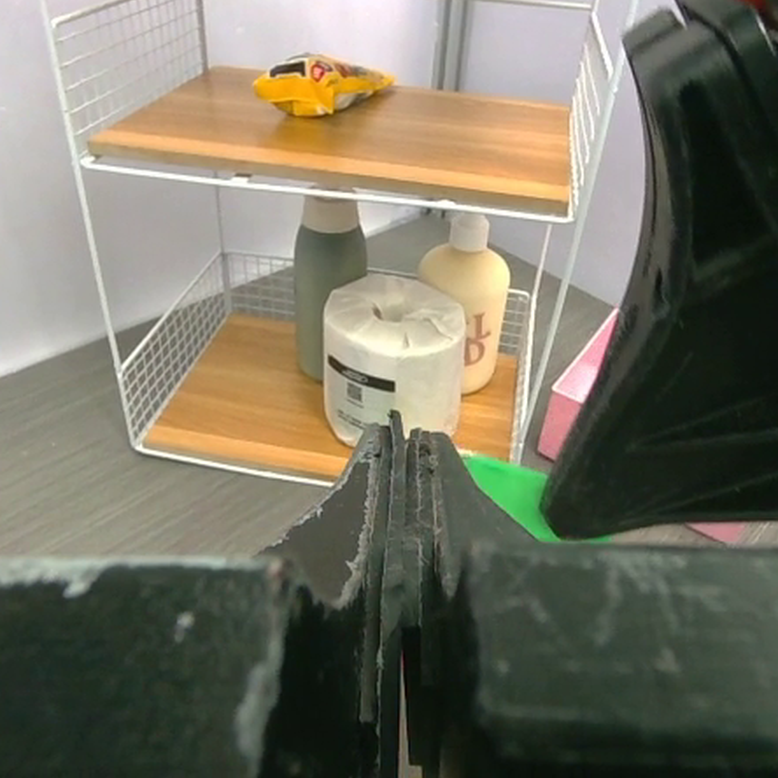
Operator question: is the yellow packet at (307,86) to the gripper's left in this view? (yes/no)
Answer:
Yes.
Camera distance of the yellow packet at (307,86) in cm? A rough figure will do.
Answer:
44
